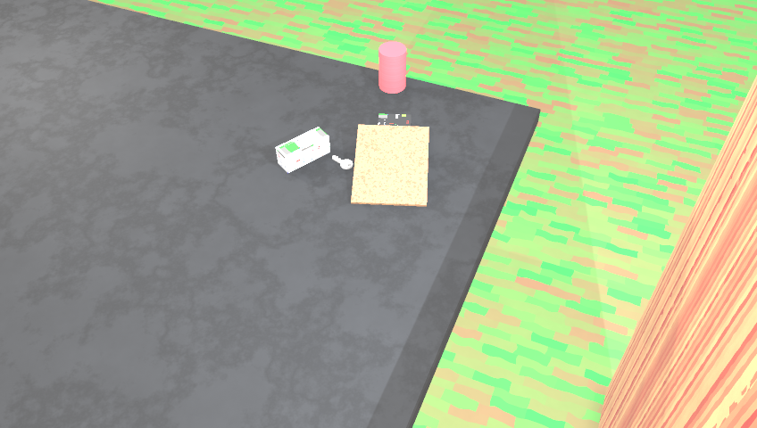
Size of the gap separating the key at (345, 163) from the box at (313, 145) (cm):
1.0
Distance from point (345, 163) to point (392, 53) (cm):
20.3
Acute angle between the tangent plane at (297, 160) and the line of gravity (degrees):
0
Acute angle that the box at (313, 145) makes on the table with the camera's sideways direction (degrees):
37
